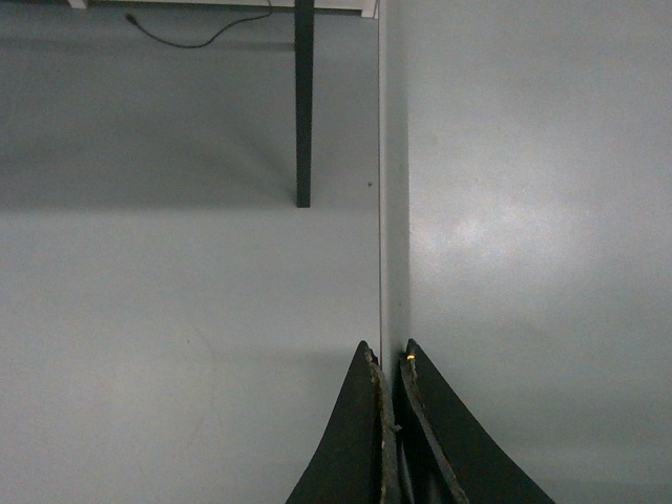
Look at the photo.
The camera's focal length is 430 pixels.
please estimate depth for the dark table leg at (302, 105)
A. 0.51 m
B. 0.87 m
B. 0.87 m
Judging by depth only, is point (628, 403) nearer to the viewer than point (152, 488)?
A. Yes
B. No
A. Yes
Which one is deeper in the image, point (434, 320) or point (383, 398)?
A. point (434, 320)
B. point (383, 398)
A. point (434, 320)
I'd like the distance from the camera to point (587, 315).
A. 0.51 m
B. 0.11 m
C. 0.24 m
B. 0.11 m
Depth of point (443, 225) from the viewer?
A. 0.11 m
B. 0.08 m
A. 0.11 m
How far is point (408, 168) from me, looking through this camera?
A. 0.06 m
B. 0.12 m
B. 0.12 m
